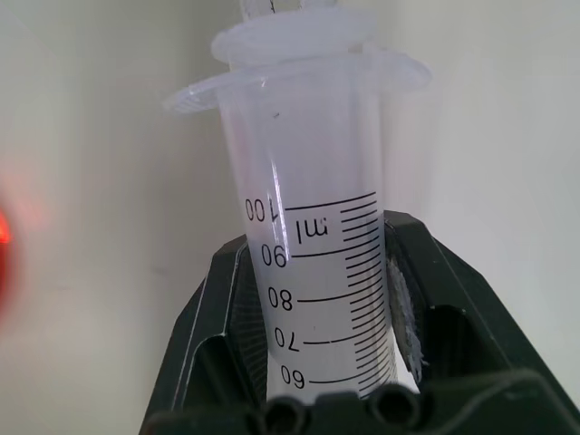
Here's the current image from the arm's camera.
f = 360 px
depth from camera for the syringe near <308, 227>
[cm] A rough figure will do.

approx. 7 cm

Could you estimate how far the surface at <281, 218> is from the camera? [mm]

approx. 74 mm

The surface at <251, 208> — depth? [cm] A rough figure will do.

approx. 8 cm

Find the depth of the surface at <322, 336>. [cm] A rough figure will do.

approx. 8 cm

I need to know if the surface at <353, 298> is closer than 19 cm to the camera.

yes

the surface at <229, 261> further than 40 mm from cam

yes

